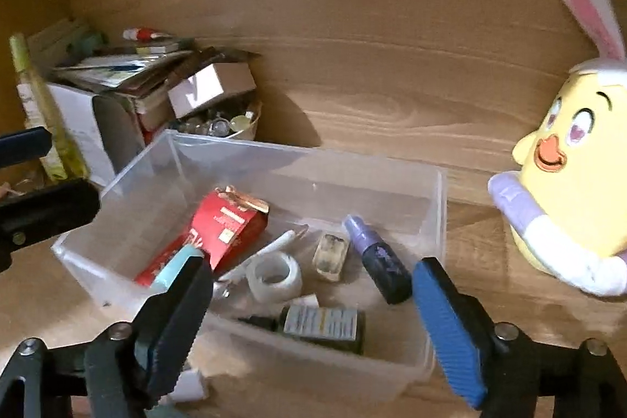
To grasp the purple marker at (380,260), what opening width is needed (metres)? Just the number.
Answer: 0.025
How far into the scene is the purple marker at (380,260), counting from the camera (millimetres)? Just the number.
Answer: 237
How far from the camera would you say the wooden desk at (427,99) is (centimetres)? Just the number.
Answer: 32.7
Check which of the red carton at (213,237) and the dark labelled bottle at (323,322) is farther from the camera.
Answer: red carton
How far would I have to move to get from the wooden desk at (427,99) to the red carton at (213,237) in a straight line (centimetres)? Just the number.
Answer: 24.5
